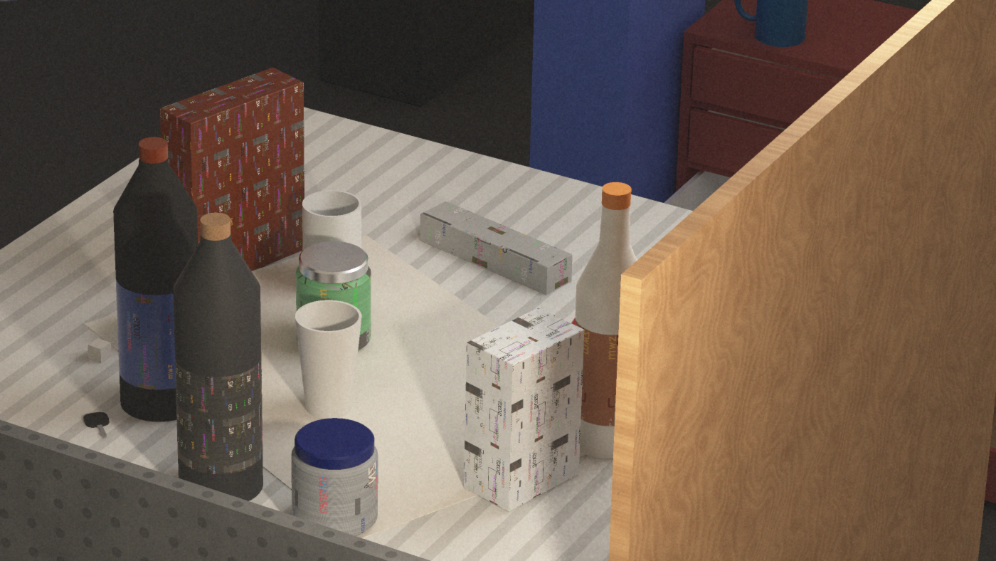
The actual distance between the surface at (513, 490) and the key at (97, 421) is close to 0.47 m.
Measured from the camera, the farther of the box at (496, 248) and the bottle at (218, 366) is the box.
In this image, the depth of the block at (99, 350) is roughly 3.71 m.
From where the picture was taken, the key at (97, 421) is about 3.60 m away.
